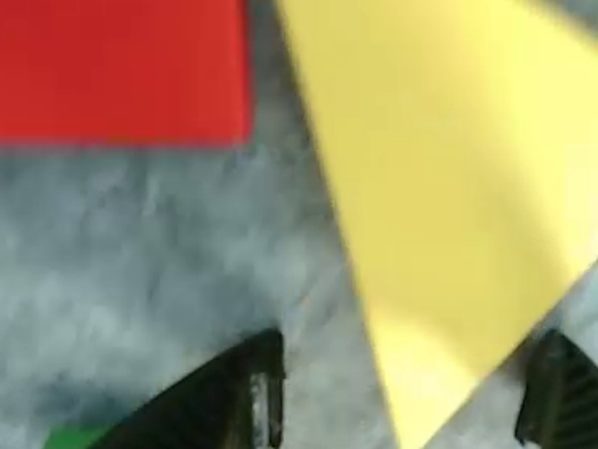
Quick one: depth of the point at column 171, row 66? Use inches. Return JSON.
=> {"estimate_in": 3.0}
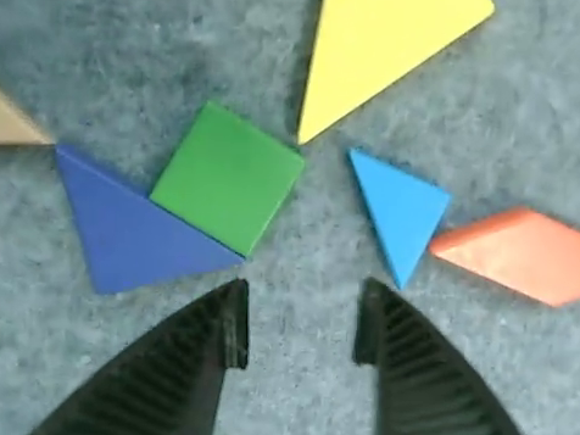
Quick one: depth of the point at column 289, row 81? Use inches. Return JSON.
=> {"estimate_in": 6.6}
